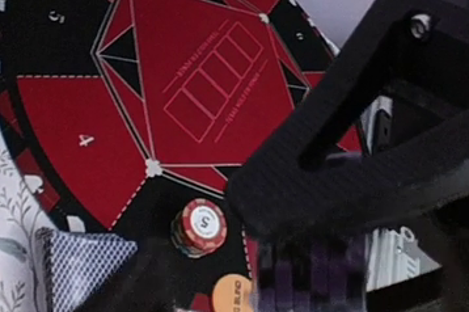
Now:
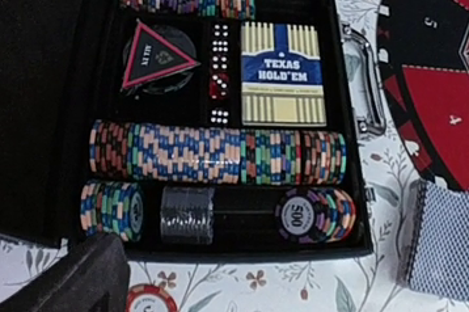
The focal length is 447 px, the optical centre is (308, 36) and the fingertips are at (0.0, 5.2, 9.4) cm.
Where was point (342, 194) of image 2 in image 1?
out of view
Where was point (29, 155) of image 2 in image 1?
out of view
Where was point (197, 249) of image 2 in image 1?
out of view
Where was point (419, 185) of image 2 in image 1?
[43, 237]
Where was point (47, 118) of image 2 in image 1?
out of view
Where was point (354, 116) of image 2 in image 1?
out of view
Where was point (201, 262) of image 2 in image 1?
out of view
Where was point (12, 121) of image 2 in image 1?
out of view
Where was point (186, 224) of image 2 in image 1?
out of view
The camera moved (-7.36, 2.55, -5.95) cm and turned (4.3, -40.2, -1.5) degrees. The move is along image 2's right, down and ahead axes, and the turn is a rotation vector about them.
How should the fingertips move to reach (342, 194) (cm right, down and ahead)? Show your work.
Match in image 1: out of view, so can't triangulate
Depth by eye: about 29.8 cm
Right of the camera: about 2.4 cm
Down from the camera: about 11.0 cm
From the fingertips = (right, down, depth) - fingertips = (2.4, 11.0, 29.8) - (0.0, 5.2, 9.4) = (2.4, 5.8, 20.4) cm
Is that point where the fingertips would close? no
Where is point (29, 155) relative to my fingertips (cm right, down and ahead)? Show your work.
Match in image 1: out of view, so can't triangulate
Depth by eye: about 23.7 cm
Right of the camera: about -17.6 cm
Down from the camera: about 7.5 cm
From the fingertips = (right, down, depth) - fingertips = (-17.6, 7.5, 23.7) - (0.0, 5.2, 9.4) = (-17.6, 2.3, 14.3) cm
Is that point where the fingertips would close? no
